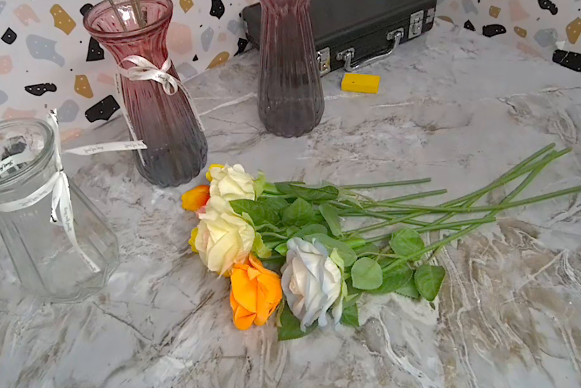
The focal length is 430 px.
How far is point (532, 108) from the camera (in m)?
0.652
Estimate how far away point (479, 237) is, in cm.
50.8
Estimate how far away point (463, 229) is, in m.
0.515
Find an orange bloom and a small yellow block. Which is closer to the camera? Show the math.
Orange bloom: pixel (256, 295), depth ≈ 43.1 cm
Small yellow block: pixel (357, 82), depth ≈ 69.4 cm
Compare the depths: 43.1 < 69.4
Answer: orange bloom
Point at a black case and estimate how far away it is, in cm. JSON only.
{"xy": [370, 11], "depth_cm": 74.2}
